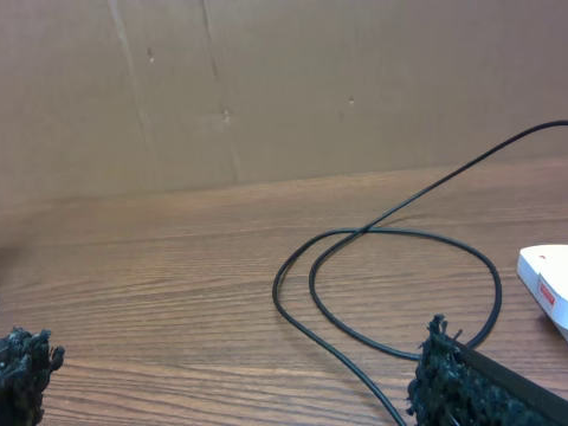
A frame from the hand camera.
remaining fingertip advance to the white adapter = 15.7 centimeters
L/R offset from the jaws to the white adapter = Right 23.3 centimeters
